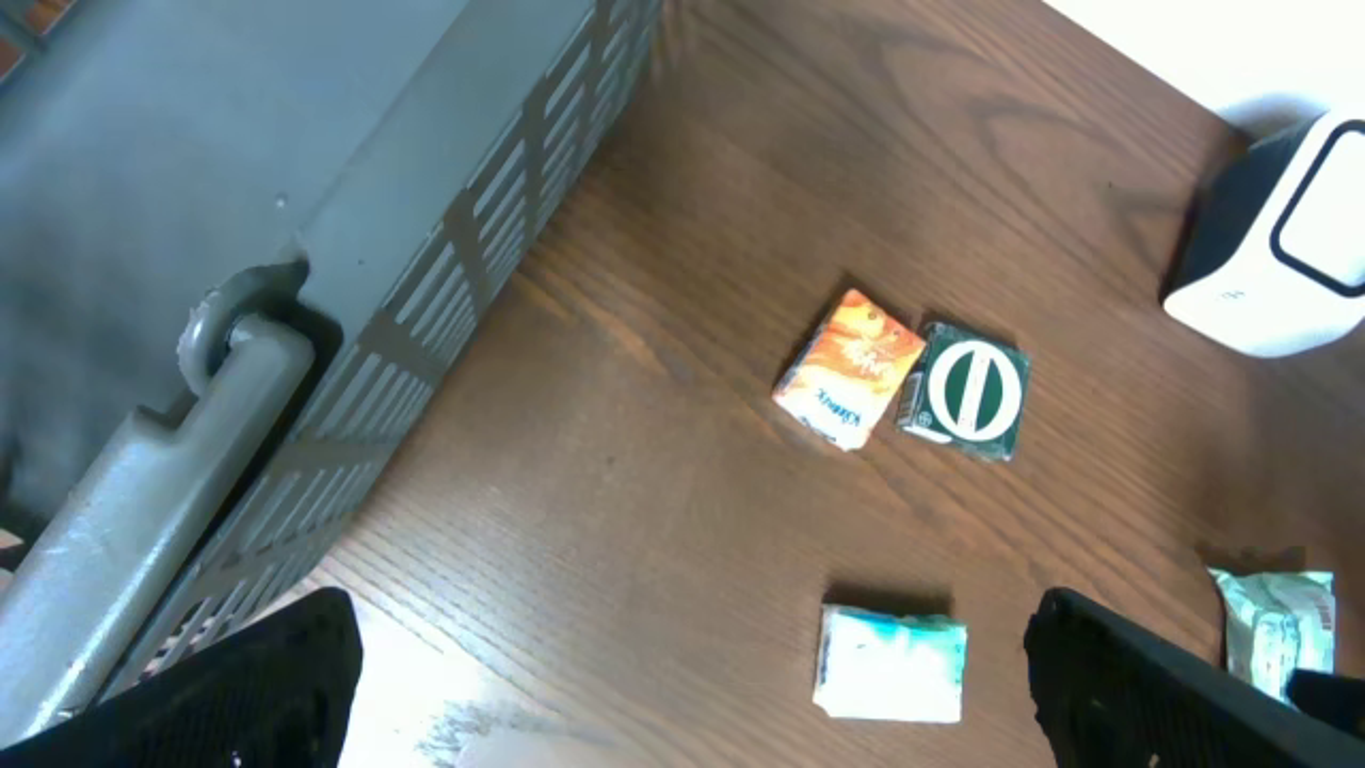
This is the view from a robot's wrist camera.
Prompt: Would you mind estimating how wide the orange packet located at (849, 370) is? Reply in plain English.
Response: To fit around the orange packet located at (849, 370), the fingers should spread 5.3 cm.

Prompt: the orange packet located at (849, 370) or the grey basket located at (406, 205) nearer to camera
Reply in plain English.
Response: Between the grey basket located at (406, 205) and the orange packet located at (849, 370), the nearer to the camera turns out to be the grey basket.

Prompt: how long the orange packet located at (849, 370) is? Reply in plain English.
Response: The real-world length of the orange packet located at (849, 370) comes to approximately 7.5 cm.

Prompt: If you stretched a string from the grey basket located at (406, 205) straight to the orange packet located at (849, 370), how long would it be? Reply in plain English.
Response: The direct distance between the grey basket located at (406, 205) and the orange packet located at (849, 370) works out to 25.4 cm.

